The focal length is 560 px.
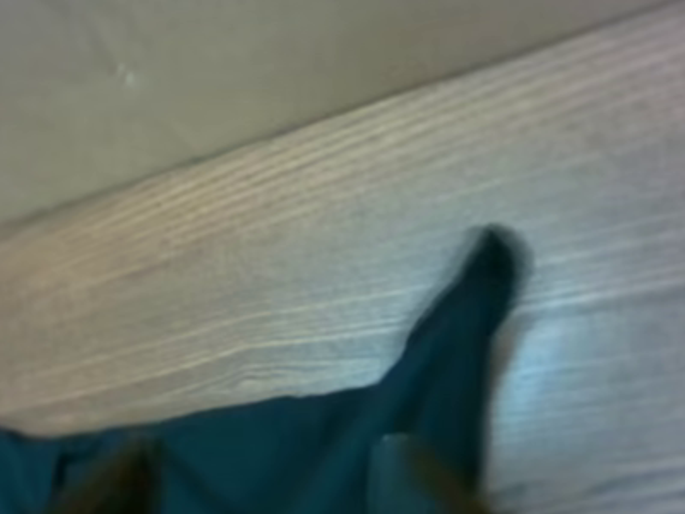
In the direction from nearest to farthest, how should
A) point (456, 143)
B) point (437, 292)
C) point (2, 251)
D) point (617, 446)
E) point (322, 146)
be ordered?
point (617, 446) → point (437, 292) → point (456, 143) → point (322, 146) → point (2, 251)

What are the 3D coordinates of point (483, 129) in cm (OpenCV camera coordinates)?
(8.9, -8.2, 37.1)

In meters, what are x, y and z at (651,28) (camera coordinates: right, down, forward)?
(0.185, -0.139, 0.363)

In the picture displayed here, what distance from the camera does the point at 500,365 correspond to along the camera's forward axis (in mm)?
328

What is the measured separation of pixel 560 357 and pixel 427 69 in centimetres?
20.1

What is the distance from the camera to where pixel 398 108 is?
15.42 inches

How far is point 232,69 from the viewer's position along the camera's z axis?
1.129 ft

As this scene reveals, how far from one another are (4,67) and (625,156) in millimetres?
365

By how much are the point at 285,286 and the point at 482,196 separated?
0.452 ft

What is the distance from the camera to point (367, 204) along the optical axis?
37.6 centimetres

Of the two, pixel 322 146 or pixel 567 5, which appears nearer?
pixel 567 5

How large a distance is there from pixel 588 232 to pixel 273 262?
0.193 meters

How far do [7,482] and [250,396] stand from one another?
20.5 cm

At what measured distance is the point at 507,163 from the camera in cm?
36.1

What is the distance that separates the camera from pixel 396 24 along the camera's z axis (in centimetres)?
34.0

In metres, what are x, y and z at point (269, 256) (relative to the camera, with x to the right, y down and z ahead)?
(-0.051, -0.001, 0.383)

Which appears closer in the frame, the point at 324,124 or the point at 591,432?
the point at 591,432

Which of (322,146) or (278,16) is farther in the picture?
(322,146)

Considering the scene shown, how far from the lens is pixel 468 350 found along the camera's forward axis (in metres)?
0.332

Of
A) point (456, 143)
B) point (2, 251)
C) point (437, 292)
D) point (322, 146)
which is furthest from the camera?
point (2, 251)

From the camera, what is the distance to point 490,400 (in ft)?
1.062

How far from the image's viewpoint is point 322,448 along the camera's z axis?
0.335m

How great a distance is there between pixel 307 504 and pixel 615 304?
20.5 centimetres
